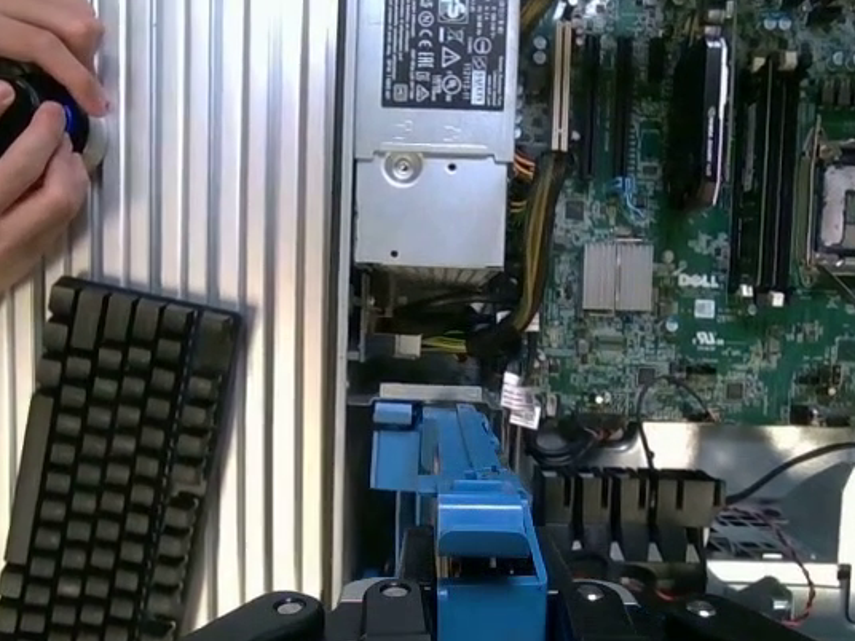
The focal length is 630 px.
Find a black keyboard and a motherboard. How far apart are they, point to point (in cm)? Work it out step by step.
Black keyboard: at (134, 370), depth ≈ 40.6 cm
Motherboard: at (747, 243), depth ≈ 39.0 cm
Gap across the image ≈ 39.8 cm
Depth gap = 40.6 − 39.0 = 1.6 cm
Distance = √(gap across the image² + depth gap²) = √(39.8² + 1.6²) = 39.8 cm
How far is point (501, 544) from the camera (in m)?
0.122
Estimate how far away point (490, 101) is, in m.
0.258
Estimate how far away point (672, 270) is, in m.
0.408
